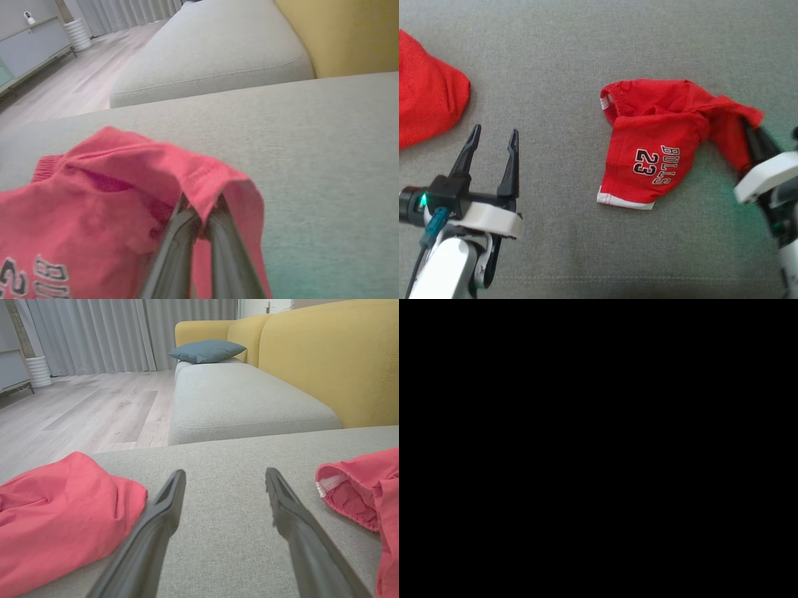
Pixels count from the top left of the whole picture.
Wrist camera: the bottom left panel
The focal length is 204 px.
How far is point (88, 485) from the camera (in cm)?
22.5
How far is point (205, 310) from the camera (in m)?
3.138
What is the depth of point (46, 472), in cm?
26.8
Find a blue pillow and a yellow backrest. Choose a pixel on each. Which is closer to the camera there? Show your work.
Blue pillow: at (206, 349), depth ≈ 155.9 cm
Yellow backrest: at (366, 361), depth ≈ 59.7 cm
Depths: 59.7 < 155.9
Closer to the camera: yellow backrest
